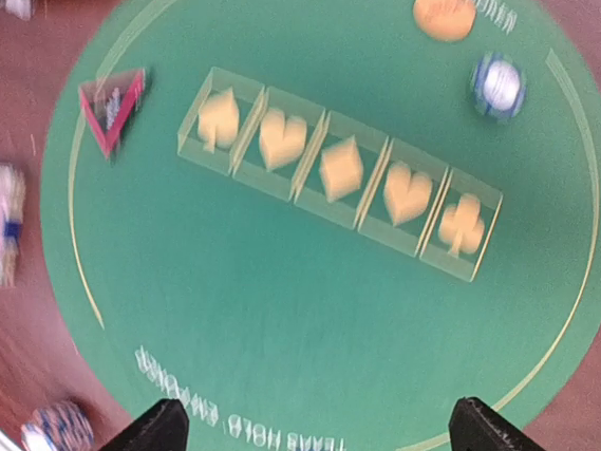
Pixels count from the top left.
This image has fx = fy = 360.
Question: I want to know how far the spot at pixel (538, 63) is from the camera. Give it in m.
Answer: Looks like 0.224 meters.

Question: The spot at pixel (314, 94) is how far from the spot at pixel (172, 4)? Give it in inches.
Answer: roughly 5.7 inches

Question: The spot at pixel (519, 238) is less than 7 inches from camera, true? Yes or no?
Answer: No.

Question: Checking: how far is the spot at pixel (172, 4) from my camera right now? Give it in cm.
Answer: About 24.0 centimeters.

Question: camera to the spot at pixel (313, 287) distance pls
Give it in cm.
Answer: 22.5 centimeters.

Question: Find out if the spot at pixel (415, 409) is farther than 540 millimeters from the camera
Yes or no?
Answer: No.

